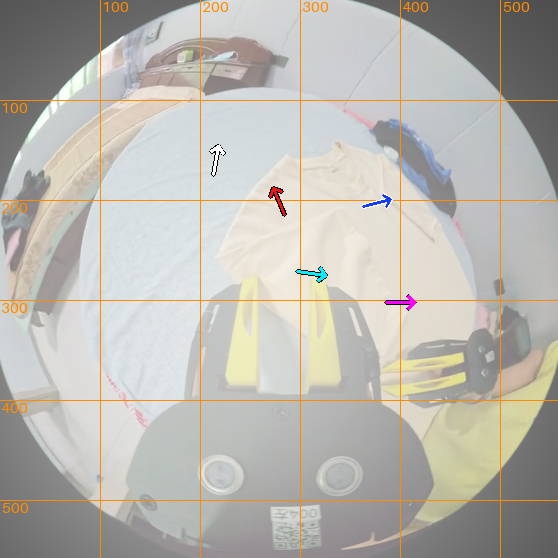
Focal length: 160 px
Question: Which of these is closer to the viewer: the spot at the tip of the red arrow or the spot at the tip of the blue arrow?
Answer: spot at the tip of the red arrow

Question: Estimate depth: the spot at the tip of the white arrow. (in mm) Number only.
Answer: 258

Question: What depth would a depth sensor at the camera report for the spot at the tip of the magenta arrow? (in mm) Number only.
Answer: 284

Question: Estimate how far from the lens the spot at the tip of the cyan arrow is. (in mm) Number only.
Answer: 235

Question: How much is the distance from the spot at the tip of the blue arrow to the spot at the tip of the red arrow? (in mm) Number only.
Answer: 323

